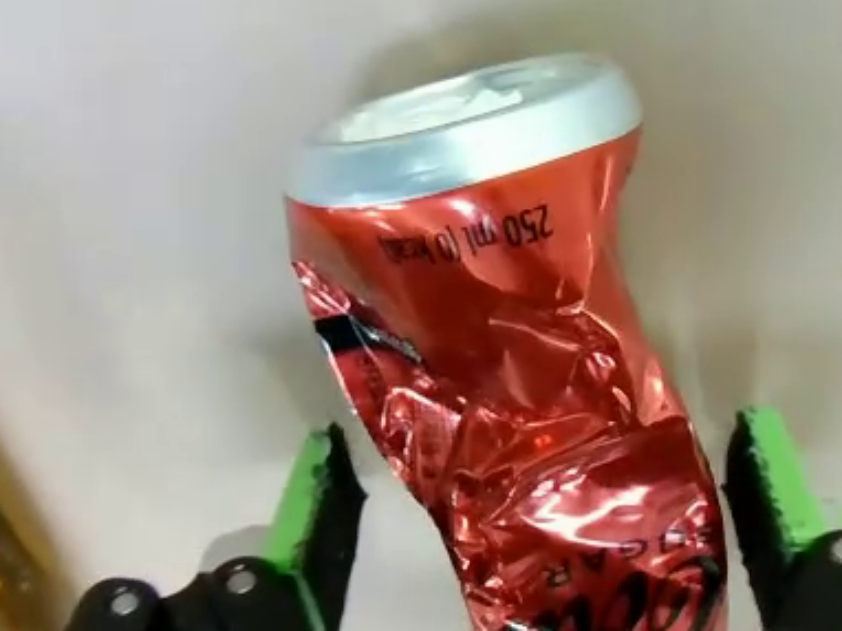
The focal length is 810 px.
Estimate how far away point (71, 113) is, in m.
0.132
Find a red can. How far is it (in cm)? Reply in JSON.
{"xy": [455, 206], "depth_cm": 9.9}
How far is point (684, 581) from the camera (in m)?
0.121
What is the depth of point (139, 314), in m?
0.148
